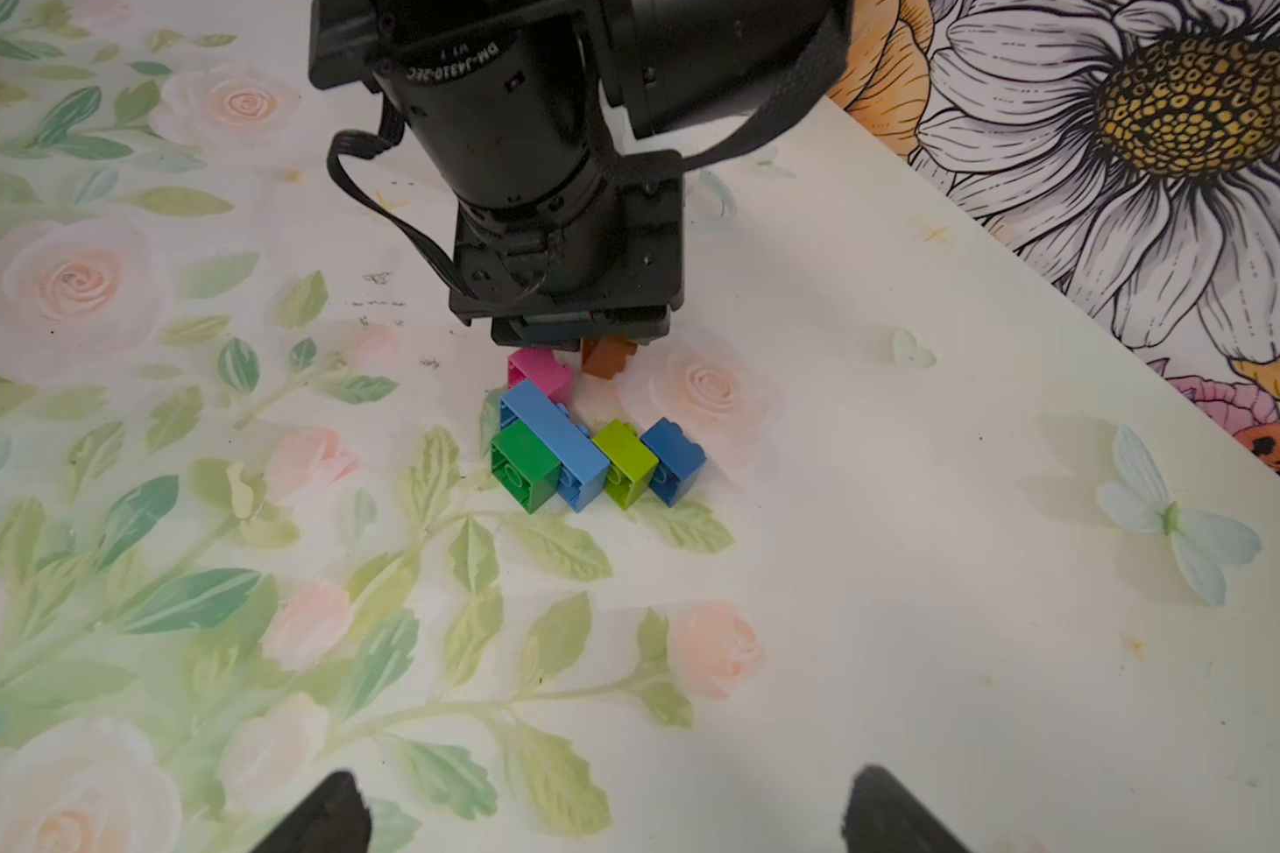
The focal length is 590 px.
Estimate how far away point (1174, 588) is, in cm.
37.6
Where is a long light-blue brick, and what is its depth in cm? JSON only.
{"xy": [553, 438], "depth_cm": 30.2}
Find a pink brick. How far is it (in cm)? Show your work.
Pixel: (540, 368)
Edge pixels: (508, 361), (573, 383)
Size in the image = √((573 − 508)² + (383 − 361)²) = 69 px
Physical size ≈ 3.8 cm
Depth = focal length × physical size ÷ size in the image = 590 × 3.8 ÷ 69 = 32.5 cm
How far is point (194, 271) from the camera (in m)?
0.349
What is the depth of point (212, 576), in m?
0.273
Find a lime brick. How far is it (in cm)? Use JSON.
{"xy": [622, 462], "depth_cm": 30.6}
